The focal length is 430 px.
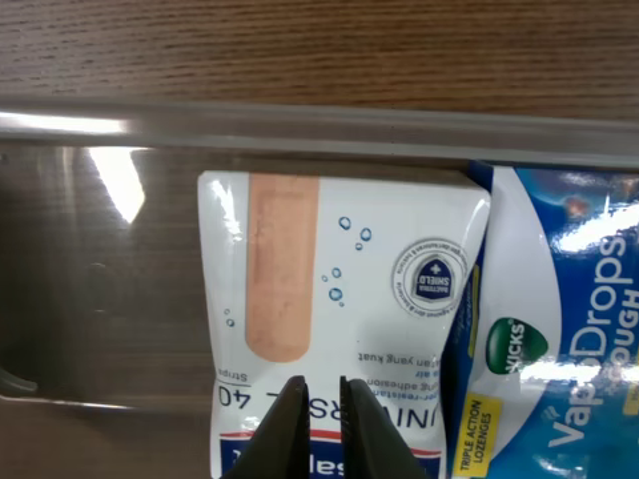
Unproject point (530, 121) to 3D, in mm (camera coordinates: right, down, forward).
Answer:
(74, -41, 147)

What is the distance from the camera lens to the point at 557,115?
0.478ft

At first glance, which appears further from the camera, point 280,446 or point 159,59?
point 159,59

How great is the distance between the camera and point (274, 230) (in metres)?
0.116

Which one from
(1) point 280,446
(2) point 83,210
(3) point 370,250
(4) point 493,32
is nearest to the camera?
(1) point 280,446

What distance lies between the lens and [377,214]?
0.365 ft

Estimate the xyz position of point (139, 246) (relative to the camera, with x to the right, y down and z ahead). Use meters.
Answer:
(-0.070, 0.003, 0.170)

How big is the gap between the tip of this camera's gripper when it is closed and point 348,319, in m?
0.026

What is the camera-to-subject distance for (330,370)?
121mm

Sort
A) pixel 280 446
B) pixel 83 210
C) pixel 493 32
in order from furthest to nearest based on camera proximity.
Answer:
1. pixel 83 210
2. pixel 493 32
3. pixel 280 446

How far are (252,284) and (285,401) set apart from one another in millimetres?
48

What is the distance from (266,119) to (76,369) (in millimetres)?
133

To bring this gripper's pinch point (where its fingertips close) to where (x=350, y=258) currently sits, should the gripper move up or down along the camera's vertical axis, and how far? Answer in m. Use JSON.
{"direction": "up", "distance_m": 0.029}

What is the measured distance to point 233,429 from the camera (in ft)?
0.435

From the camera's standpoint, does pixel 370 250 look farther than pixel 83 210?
No

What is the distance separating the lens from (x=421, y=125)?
0.494 feet

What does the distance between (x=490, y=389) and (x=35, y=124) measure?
0.600 ft

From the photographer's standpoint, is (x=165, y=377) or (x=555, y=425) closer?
(x=555, y=425)

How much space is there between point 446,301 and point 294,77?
3.61 inches

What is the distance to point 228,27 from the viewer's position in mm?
148

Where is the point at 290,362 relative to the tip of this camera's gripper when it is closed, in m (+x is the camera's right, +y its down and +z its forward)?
(-0.011, 0.001, 0.029)

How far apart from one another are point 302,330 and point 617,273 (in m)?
0.092

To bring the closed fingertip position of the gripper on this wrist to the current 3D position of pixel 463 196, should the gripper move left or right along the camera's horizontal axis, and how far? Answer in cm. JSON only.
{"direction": "right", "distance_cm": 3.4}

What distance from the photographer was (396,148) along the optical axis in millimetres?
153

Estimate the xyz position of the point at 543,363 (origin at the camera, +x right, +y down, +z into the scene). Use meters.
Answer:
(0.068, 0.038, 0.127)

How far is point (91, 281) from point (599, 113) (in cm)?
20.0

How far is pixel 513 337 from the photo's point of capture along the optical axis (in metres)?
0.125
